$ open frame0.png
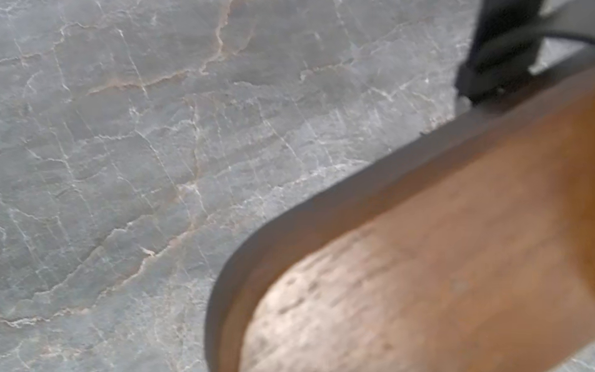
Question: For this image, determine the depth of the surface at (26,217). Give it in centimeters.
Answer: It's 20.5 cm away.

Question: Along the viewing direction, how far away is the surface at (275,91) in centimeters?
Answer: The depth is 24.8 cm.

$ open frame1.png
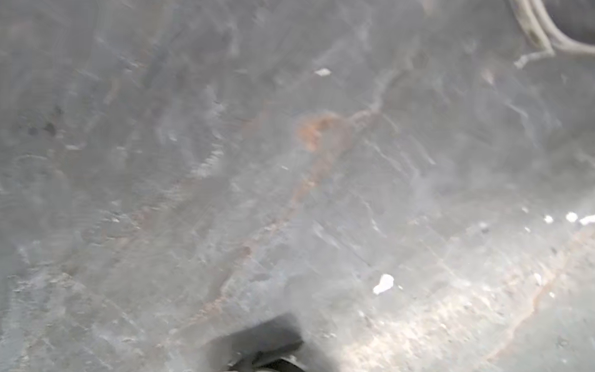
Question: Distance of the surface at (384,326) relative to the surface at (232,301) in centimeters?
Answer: Estimated: 8.4 cm.

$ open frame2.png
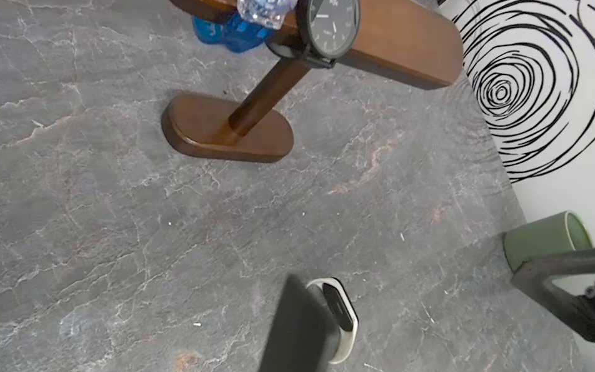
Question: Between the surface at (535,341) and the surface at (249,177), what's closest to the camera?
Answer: That would be the surface at (249,177).

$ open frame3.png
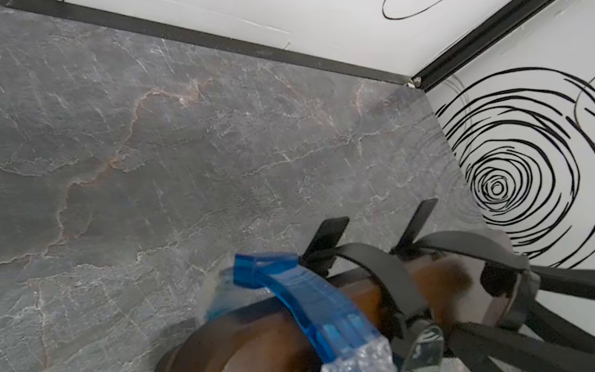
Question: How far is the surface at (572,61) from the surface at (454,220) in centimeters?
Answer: It's about 28.3 cm.

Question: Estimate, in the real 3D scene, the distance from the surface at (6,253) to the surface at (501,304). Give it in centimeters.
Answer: They're about 26.1 cm apart.

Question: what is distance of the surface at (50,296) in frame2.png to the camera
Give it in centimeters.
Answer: Maybe 23.0 cm.

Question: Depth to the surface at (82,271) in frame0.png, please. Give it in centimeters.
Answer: That's 20.3 cm.

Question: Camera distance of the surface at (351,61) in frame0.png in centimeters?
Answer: It's about 26.1 cm away.

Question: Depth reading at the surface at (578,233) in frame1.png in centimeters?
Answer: 21.3 cm.

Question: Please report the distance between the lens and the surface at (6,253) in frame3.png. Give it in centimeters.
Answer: 21.5 cm, roughly.

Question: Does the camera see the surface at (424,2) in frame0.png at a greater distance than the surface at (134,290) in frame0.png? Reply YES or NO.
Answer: YES

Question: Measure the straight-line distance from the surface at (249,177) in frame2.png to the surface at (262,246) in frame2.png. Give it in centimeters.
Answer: Looks like 6.0 cm.

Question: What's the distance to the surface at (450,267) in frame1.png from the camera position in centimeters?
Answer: Roughly 21.9 cm.

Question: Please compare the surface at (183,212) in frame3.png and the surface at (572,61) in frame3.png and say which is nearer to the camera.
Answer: The nearer one is the surface at (183,212) in frame3.png.

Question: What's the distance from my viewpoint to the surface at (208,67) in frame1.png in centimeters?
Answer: 21.7 cm from the camera.

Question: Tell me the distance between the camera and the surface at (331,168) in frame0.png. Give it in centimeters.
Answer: Estimated at 24.1 cm.

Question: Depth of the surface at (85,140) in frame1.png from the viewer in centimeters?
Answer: That's 22.7 cm.

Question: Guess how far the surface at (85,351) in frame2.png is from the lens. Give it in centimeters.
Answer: The depth is 23.1 cm.

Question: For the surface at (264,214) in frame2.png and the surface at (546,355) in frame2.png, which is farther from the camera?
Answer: The surface at (546,355) in frame2.png is the farther one.

